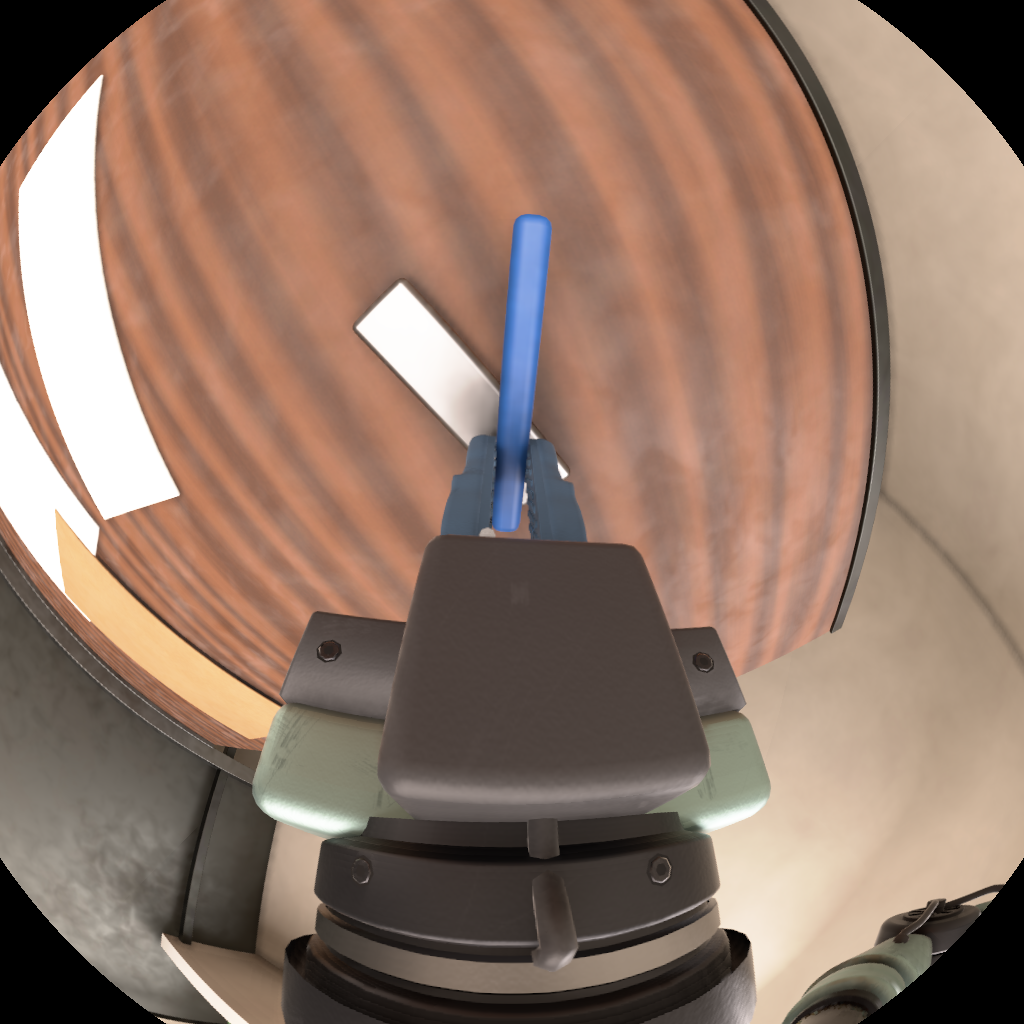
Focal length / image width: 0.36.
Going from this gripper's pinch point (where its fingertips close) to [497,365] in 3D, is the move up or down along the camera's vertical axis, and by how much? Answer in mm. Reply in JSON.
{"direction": "up", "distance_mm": 42}

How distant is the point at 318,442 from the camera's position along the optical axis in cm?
18.5

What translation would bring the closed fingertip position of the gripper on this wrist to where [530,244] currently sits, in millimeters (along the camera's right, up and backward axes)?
(7, 66, 61)

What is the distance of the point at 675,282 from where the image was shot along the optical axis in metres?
0.14

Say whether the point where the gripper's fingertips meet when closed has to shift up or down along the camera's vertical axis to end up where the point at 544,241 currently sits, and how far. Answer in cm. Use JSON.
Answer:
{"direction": "up", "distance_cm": 6.8}

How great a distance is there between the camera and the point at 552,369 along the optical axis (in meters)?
0.17

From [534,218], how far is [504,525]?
131mm

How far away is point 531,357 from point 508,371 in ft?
0.03

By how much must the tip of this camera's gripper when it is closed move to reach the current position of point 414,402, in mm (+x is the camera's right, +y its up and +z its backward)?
(-48, 28, -8)

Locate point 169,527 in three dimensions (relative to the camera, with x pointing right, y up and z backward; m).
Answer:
(-0.286, -0.013, -0.218)

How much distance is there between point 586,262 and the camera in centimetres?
13.7

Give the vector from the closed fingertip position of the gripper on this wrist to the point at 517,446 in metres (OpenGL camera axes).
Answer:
(0.003, 0.001, 0.015)

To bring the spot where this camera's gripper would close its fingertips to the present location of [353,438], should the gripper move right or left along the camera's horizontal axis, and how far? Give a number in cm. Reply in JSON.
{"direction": "left", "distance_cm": 8.4}

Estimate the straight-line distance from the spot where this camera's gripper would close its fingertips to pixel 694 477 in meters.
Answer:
0.11

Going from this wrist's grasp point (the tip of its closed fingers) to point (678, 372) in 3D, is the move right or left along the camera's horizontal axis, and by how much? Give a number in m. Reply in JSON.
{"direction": "right", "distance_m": 0.084}

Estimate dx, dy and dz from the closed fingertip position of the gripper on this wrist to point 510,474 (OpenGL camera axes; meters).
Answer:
(0.000, -0.010, 0.007)

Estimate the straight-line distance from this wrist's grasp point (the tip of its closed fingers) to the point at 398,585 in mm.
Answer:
137

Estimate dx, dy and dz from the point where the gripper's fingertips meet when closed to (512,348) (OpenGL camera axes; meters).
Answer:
(0.001, 0.034, 0.038)

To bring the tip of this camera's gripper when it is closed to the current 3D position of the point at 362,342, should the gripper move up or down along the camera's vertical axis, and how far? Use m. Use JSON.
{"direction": "up", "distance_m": 0.055}
